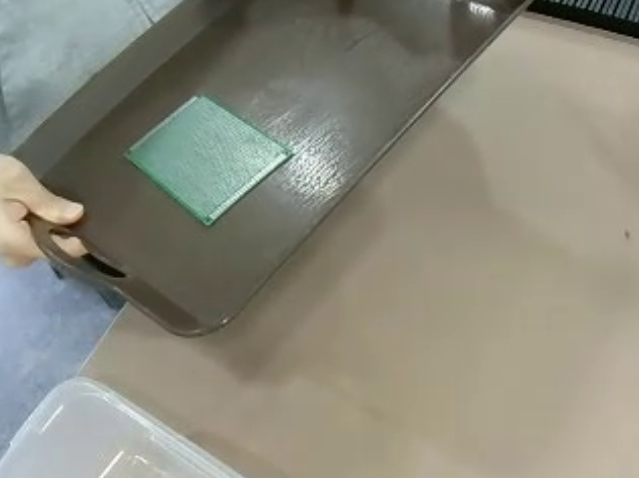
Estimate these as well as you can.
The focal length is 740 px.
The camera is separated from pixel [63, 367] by 67.5 in.
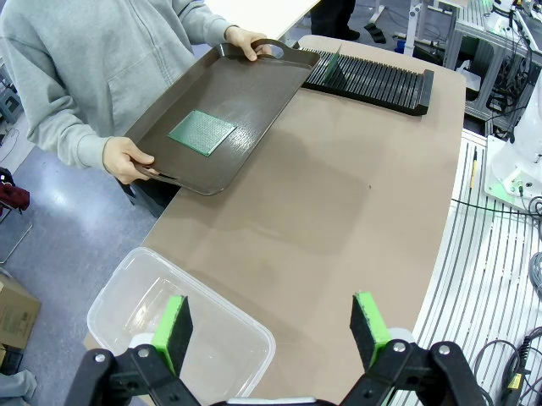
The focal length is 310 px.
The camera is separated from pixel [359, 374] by 18.3 in.
